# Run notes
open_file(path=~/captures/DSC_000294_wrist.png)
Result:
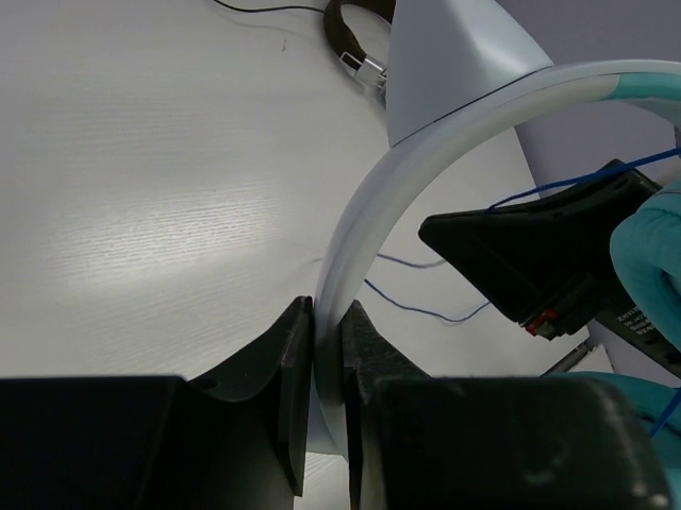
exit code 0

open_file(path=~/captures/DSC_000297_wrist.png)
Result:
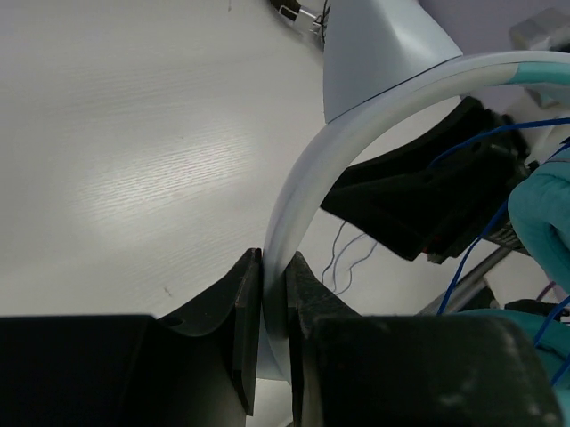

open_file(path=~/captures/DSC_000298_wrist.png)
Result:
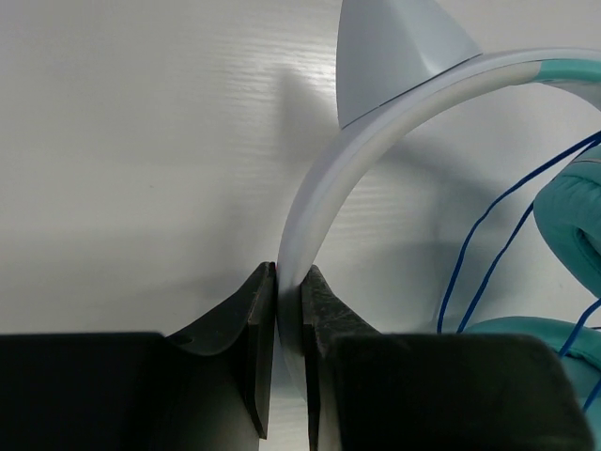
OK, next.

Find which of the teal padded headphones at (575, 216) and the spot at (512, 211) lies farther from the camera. the spot at (512, 211)
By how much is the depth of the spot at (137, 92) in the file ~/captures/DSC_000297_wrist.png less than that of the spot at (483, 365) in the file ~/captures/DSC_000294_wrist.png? 16.4 cm
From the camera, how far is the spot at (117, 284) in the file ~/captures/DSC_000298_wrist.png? ~17.3 cm
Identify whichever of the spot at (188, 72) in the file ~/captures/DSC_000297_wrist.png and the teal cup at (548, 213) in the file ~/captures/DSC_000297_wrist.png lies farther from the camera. the spot at (188, 72) in the file ~/captures/DSC_000297_wrist.png
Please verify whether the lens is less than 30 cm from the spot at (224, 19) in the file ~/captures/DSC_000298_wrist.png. yes
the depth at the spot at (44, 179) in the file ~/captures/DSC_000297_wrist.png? ~32.7 cm
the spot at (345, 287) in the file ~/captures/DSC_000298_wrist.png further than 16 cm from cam yes
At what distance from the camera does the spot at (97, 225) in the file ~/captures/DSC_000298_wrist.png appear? ~16.7 cm
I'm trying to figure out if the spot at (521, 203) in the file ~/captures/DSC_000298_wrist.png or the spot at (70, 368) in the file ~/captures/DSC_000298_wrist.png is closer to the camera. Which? the spot at (70, 368) in the file ~/captures/DSC_000298_wrist.png
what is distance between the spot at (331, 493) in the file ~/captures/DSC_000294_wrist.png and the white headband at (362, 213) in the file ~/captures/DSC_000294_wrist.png ~35.6 cm
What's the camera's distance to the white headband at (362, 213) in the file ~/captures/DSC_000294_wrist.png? ~11.5 cm
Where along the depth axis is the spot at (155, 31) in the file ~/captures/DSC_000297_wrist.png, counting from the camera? ~41.5 cm
